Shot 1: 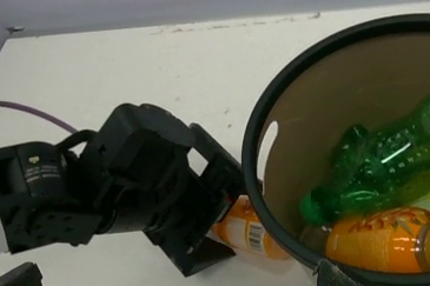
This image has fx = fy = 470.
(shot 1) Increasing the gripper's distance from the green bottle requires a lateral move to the left.
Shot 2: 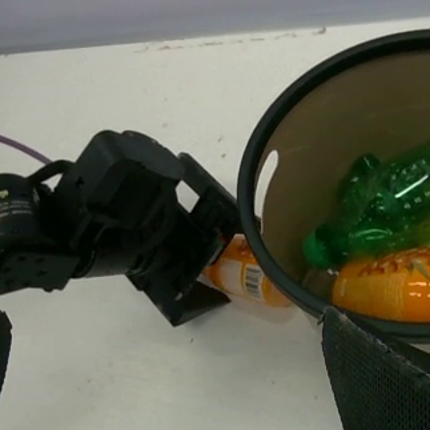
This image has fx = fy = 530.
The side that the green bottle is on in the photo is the right.
